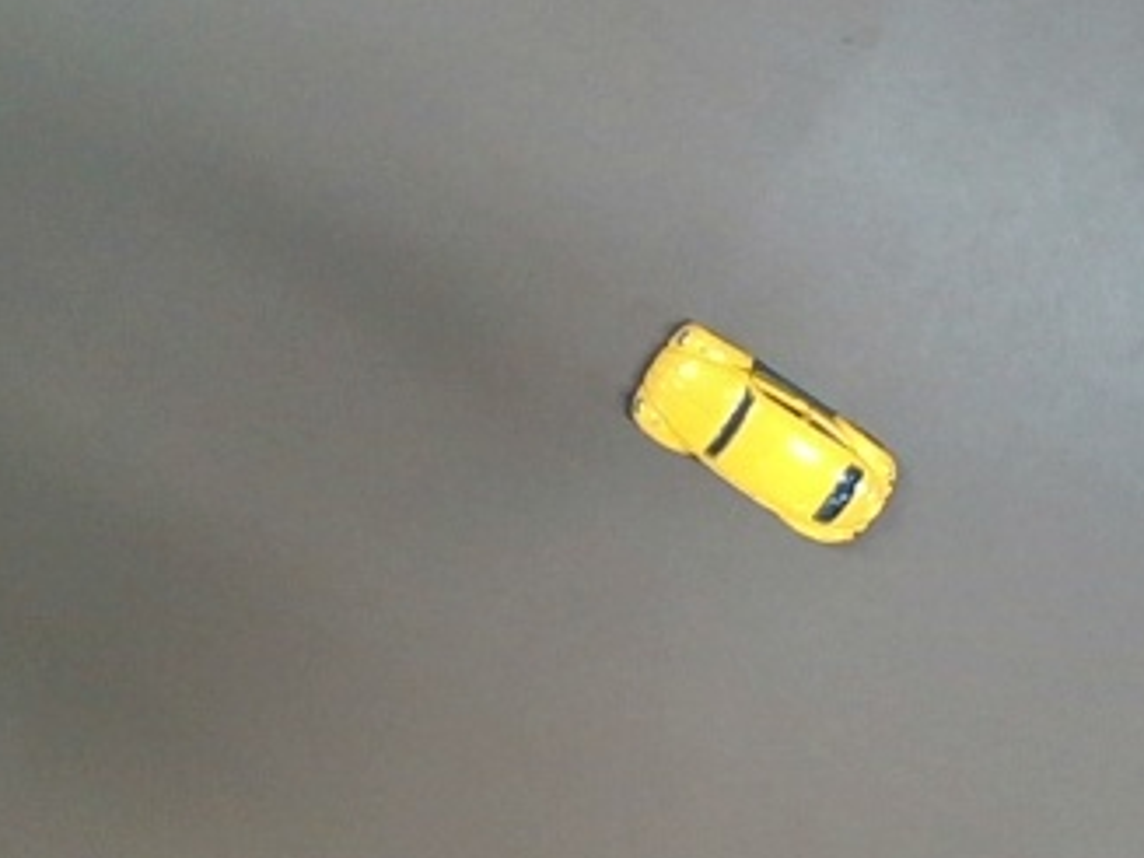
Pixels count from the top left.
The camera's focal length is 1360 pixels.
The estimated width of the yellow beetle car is 4.3cm.
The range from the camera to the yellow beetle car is 49.5cm.
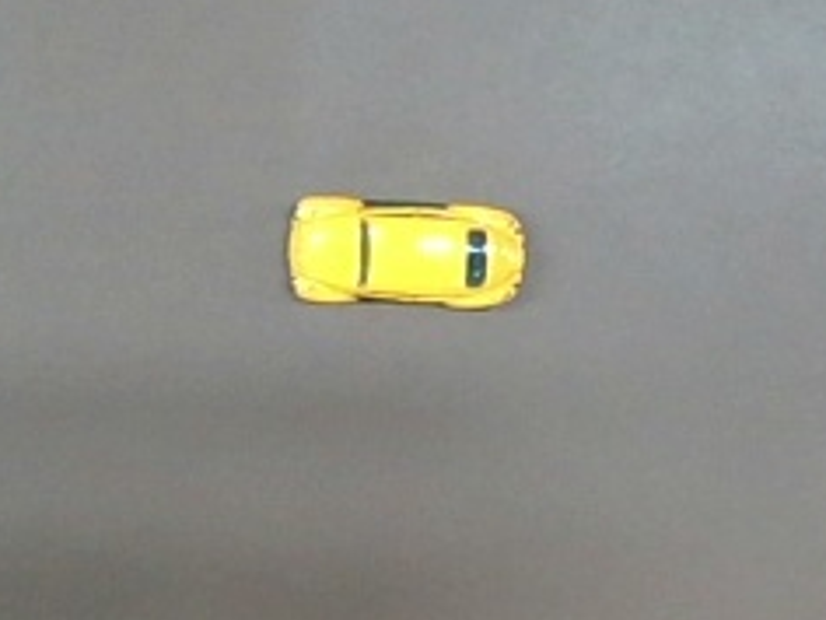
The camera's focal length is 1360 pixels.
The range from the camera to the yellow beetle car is 58.3cm.
